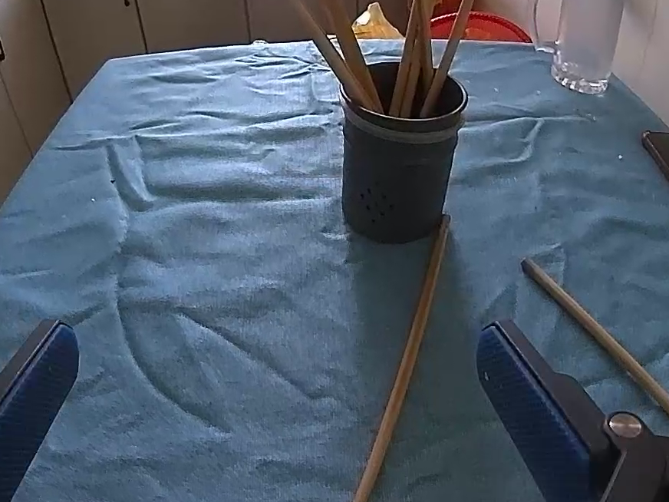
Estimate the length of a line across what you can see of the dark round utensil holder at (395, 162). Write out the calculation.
Actual span ≈ 7.0 cm
Edge pixels: (343, 160), (451, 159)
Span in pixels = √((451 - 343)² + (160 - 159)²) = 108 px
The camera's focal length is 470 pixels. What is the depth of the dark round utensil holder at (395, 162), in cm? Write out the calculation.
Distance = focal length · actual span / span in pixels = 470 · 7.0 / 108 = 30.5 cm
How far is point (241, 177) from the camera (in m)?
0.39
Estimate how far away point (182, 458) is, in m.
0.21
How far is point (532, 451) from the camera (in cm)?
7.6
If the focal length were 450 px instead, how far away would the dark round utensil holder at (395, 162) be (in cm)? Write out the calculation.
Distance = focal length · actual span / span in pixels = 450 · 7.0 / 108 = 29.2 cm
